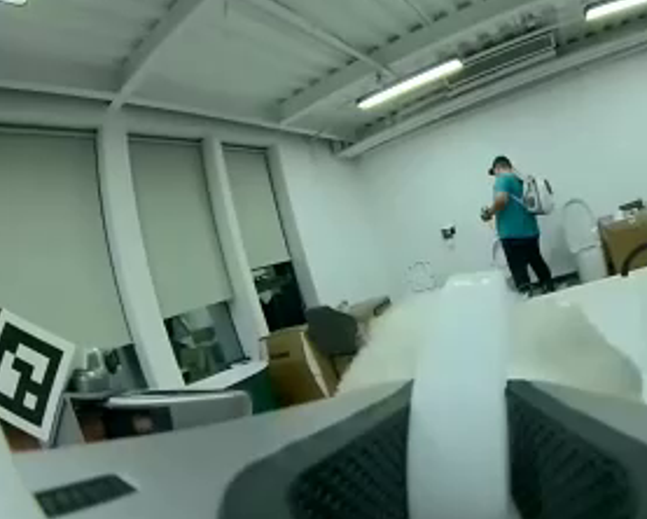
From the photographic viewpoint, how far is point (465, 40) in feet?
9.378

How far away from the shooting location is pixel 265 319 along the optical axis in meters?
3.685

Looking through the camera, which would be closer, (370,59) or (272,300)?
(370,59)

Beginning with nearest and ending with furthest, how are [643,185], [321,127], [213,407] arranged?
[213,407], [643,185], [321,127]

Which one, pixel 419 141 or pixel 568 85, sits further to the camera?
pixel 419 141

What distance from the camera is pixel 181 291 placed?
308.0 cm

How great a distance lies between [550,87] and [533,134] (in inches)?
23.89

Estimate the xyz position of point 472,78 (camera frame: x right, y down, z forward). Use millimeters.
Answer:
(1420, -1880, 3114)

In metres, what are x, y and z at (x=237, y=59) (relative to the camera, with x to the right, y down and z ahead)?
(-0.780, -1.525, 2.715)

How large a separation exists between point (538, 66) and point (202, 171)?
138.22 inches

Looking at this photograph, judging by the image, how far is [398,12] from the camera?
2.368 m

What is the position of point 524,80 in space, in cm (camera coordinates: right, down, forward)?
(198.9, -190.6, 298.8)

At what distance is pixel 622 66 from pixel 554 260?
243.9 cm

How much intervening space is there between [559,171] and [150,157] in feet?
13.191

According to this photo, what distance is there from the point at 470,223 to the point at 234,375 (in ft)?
9.762

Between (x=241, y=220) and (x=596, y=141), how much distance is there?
3.852 m

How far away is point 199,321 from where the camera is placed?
3245 mm

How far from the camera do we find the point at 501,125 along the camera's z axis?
3.553 m

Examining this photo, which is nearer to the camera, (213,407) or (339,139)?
(213,407)

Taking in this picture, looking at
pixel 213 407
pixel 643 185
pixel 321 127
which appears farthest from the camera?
pixel 321 127

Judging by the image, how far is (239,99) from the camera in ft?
11.053

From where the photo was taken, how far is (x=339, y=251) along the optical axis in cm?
426.3

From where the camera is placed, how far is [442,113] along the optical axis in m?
3.644
